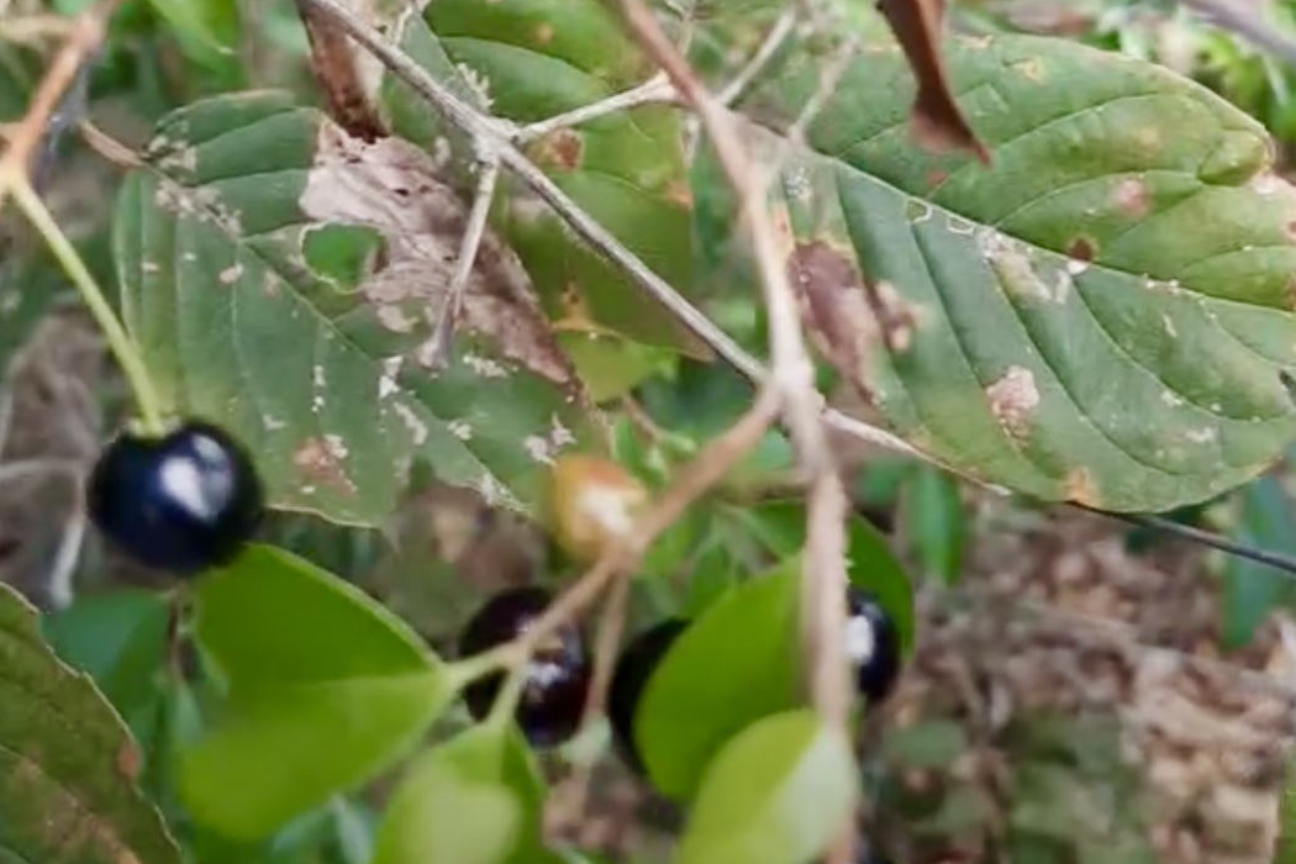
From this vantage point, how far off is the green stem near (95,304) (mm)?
approximately 143 mm
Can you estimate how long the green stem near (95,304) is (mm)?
approximately 14 mm
